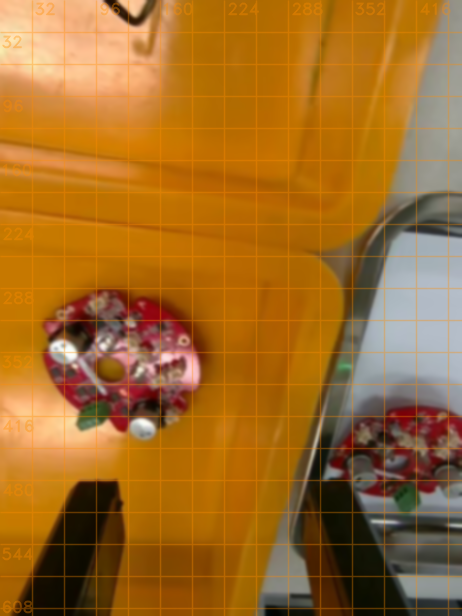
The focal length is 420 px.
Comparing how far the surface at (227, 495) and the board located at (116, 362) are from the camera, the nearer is the board located at (116, 362).
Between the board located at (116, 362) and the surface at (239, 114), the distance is six inches.
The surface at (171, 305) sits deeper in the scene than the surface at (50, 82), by two inches.
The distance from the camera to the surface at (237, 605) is ten inches.
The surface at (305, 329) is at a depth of seven inches.
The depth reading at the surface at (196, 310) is nine inches.
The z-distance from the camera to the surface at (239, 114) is eight inches.
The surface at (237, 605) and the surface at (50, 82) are twelve inches apart.
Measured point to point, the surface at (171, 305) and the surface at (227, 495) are five inches apart.
